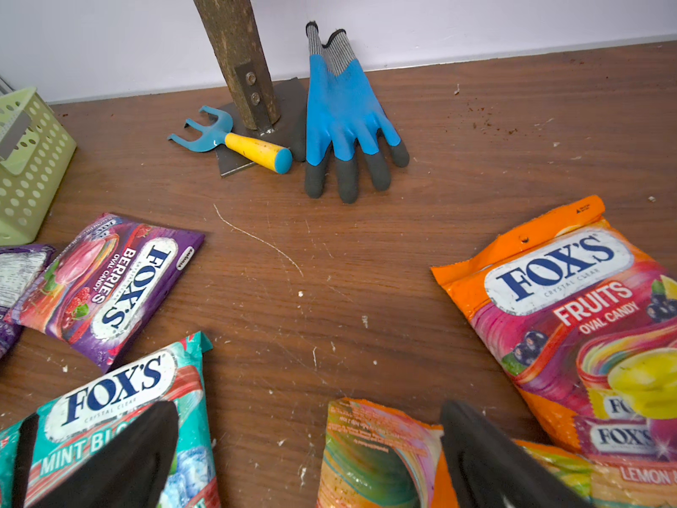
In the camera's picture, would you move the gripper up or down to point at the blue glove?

up

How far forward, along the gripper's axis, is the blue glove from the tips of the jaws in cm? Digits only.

29.2

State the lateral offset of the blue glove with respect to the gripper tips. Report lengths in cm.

5.2 right

